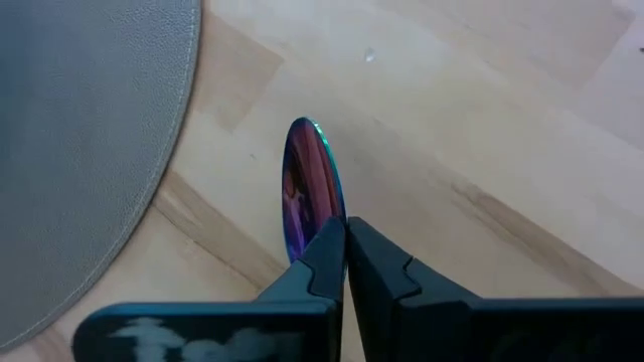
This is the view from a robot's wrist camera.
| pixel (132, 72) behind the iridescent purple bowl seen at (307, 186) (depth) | 5 cm |
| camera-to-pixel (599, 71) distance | 12 cm |
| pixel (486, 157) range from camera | 13 cm |
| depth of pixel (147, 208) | 16 cm |
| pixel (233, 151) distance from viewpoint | 15 cm |
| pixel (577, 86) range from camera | 13 cm |
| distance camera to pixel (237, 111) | 16 cm |
